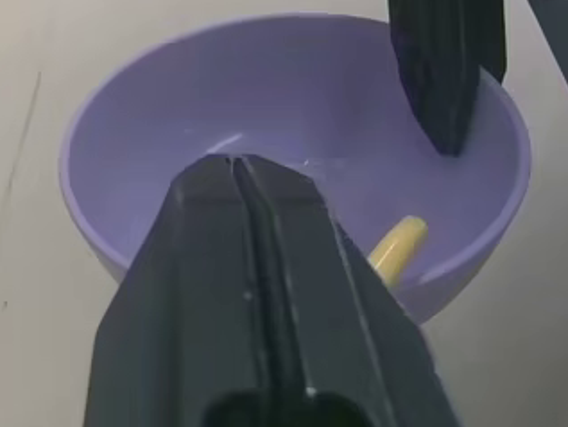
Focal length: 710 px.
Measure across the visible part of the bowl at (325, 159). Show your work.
Actual size ≈ 14.2 cm
Opposite edges: (74, 121), (525, 190)
Size in pixels = √((525 - 74)² + (190 - 121)²) = 456 px
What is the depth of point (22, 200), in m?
0.429
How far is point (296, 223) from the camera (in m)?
0.071
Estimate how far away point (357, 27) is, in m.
0.247
